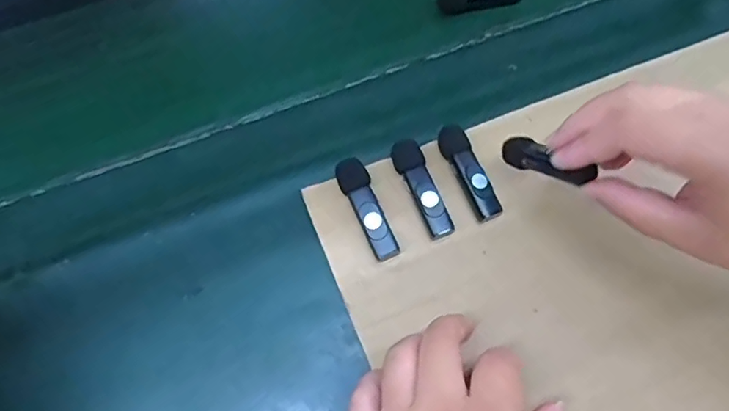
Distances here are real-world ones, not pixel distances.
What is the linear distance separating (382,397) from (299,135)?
181 millimetres

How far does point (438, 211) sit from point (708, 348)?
171mm

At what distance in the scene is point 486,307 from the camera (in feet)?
1.008

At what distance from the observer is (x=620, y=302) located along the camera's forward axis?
1.006ft

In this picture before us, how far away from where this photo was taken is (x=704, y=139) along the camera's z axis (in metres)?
0.208

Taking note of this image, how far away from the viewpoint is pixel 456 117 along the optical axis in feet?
1.160

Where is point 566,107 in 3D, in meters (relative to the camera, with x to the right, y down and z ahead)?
(0.136, -0.066, 0.352)

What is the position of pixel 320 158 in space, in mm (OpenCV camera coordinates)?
(-29, -30, 342)

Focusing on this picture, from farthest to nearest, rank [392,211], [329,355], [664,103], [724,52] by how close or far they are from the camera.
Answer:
[724,52] > [392,211] > [329,355] > [664,103]

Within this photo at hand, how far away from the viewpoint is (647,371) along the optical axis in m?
0.290

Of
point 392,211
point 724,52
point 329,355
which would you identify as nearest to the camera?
point 329,355

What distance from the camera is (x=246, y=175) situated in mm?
339

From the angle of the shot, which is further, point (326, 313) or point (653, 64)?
point (653, 64)

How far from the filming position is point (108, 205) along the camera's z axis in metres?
0.334

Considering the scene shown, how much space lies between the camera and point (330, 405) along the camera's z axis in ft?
0.947

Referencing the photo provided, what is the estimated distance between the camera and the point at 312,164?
34.1cm

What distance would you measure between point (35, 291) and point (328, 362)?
0.177 m

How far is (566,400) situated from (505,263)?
8.2 centimetres

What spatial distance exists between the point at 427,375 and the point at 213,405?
0.415 feet

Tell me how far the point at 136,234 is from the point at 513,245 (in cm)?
23.1

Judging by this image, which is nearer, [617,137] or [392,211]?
[617,137]

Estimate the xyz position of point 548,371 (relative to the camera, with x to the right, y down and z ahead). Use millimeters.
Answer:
(104, 93, 295)

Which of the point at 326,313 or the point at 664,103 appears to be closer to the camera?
the point at 664,103
